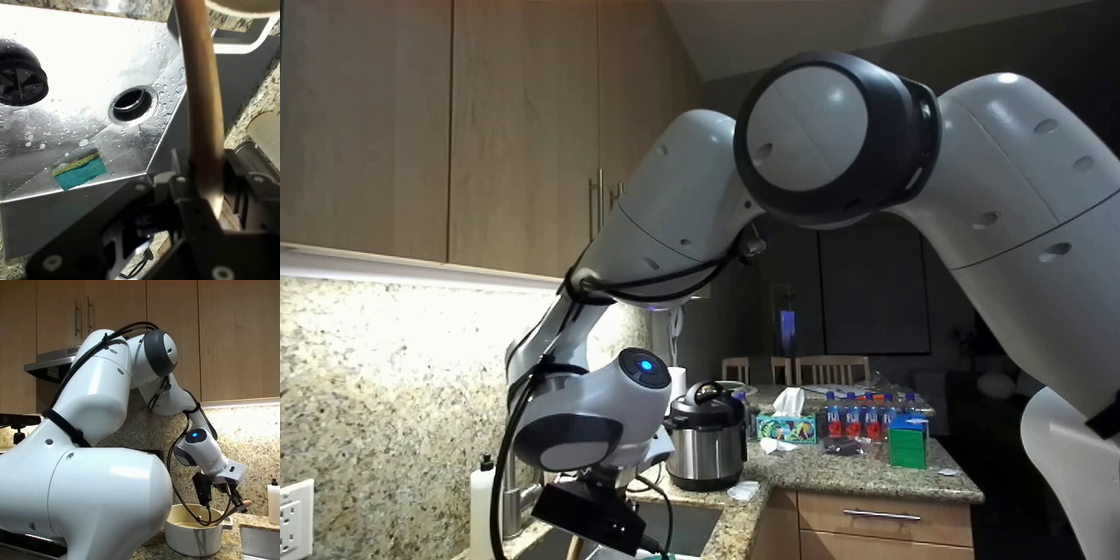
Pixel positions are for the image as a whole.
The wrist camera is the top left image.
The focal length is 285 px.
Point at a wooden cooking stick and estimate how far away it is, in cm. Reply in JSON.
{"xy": [202, 86], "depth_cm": 15.0}
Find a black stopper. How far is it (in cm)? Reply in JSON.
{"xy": [18, 79], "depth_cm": 41.4}
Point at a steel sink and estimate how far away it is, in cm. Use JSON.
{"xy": [78, 59], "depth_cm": 46.4}
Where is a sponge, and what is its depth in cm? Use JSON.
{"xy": [80, 171], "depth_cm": 66.2}
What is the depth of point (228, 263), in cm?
7.2
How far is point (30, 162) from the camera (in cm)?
59.4
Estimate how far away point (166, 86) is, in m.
0.600
